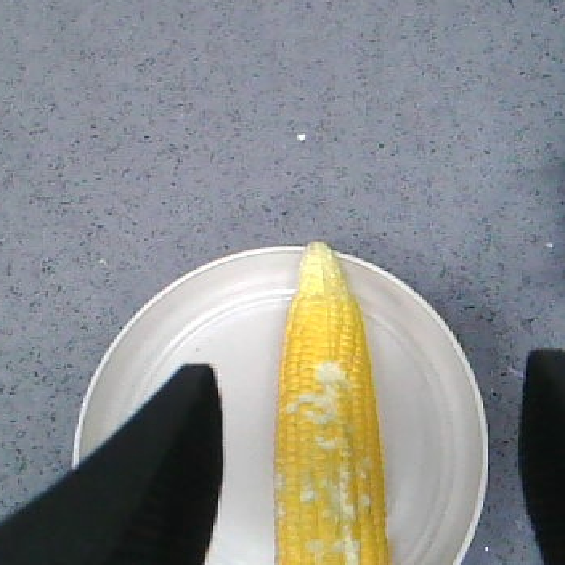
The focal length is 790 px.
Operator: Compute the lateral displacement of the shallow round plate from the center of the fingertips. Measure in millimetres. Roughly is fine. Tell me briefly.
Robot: 75 millimeters to the left, more or less.
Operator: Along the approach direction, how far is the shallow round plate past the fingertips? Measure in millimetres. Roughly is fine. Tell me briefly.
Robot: Roughly 267 millimeters ahead of the tips.
